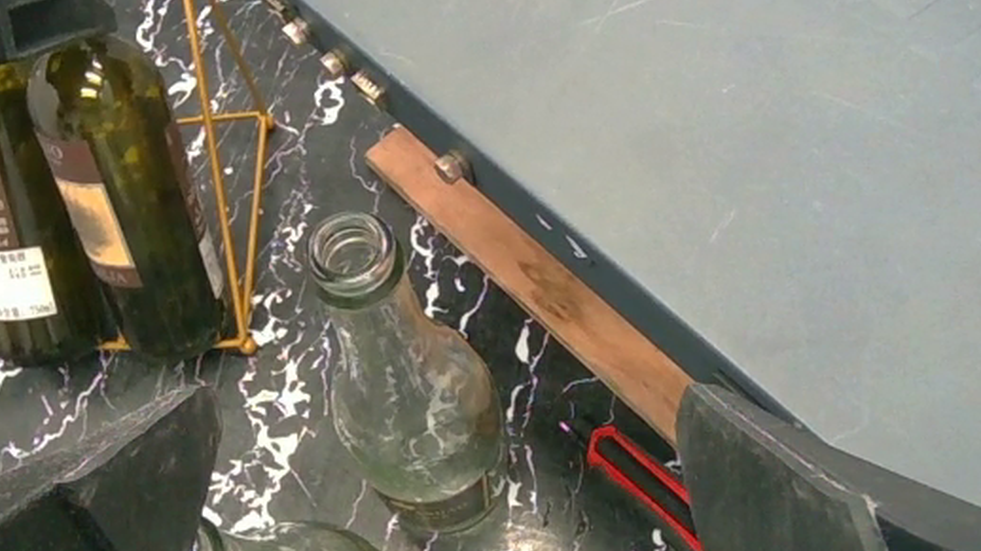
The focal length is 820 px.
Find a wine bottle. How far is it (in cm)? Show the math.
Location: (125, 199)
Edge pixels: (71, 217), (191, 180)
Apparent span = sqrt((191 - 71)**2 + (217 - 180)**2) = 126 px
Physical span ~ 7.2 cm
Depth = focal length * physical span / apparent span = 820 * 7.2 / 126 = 46.9 cm
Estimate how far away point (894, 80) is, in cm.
25.4
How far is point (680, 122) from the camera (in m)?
0.257
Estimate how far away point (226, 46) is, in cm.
70.0
